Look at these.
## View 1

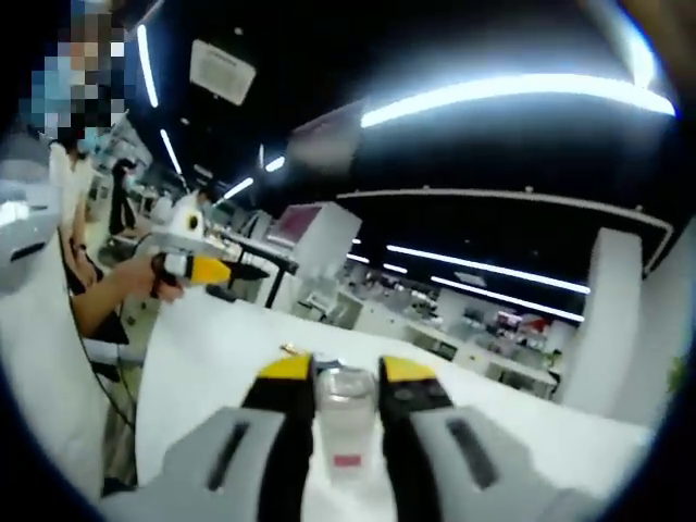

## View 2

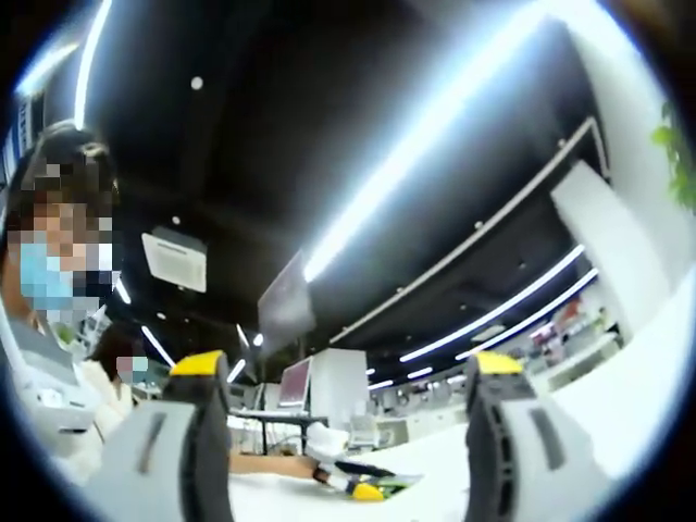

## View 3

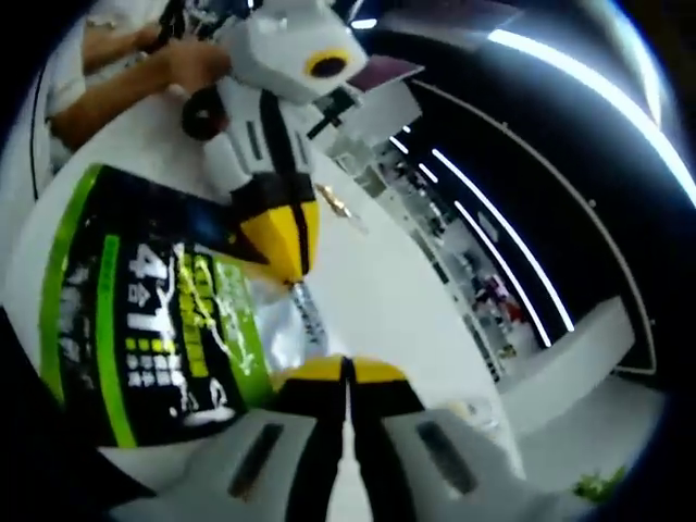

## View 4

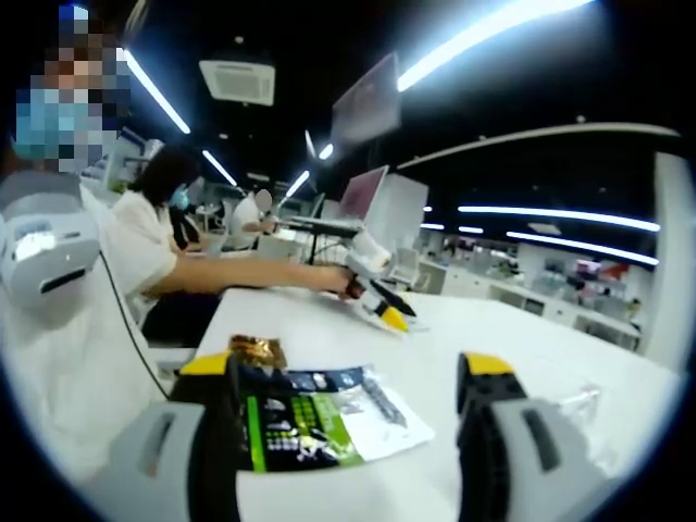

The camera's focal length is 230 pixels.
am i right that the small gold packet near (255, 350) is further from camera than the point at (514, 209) no
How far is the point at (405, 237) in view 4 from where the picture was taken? ~13.4 ft
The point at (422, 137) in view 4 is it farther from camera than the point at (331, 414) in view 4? yes
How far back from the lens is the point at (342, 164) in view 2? ~6.3 ft
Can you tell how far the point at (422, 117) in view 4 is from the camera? ~8.5 ft
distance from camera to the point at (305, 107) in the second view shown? ~4.9 ft
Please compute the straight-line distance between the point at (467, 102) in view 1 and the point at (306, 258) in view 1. ~13.8 ft
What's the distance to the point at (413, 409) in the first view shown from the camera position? ~0.2 ft
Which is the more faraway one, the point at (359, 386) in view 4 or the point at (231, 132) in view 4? the point at (231, 132) in view 4
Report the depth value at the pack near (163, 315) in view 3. ~0.2 ft
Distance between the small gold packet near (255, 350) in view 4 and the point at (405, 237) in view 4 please ~13.3 ft
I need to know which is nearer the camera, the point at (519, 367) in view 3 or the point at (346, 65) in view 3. the point at (346, 65) in view 3
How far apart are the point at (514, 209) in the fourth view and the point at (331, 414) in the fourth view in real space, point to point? ~16.9 ft
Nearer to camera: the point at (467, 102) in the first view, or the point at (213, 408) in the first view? the point at (213, 408) in the first view
